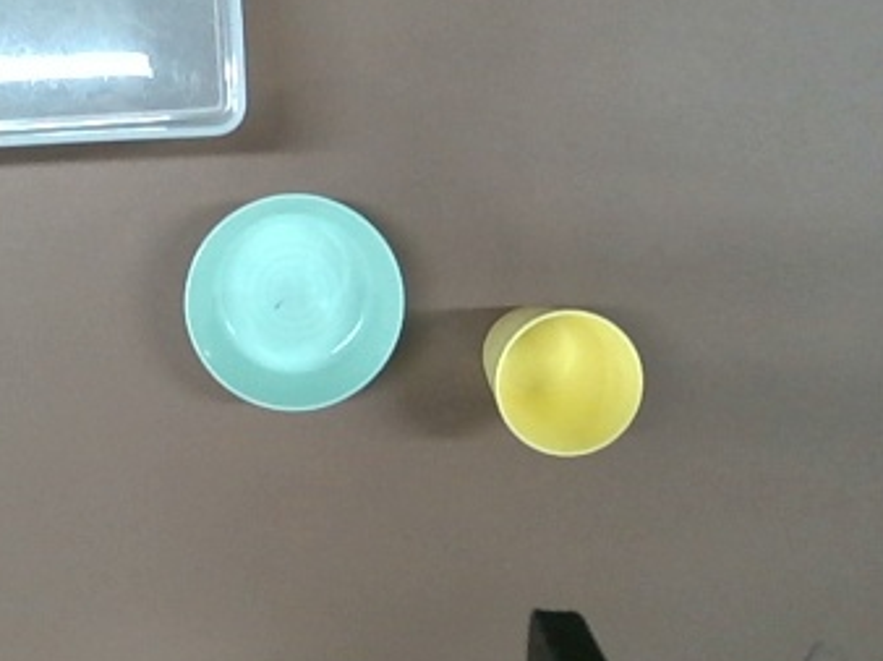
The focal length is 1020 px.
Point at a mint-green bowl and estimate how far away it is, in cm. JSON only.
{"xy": [293, 283], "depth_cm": 59.2}
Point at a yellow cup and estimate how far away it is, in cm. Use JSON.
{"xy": [565, 374], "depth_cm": 57.8}
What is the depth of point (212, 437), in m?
0.606
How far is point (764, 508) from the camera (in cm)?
61.6
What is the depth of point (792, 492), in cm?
61.5
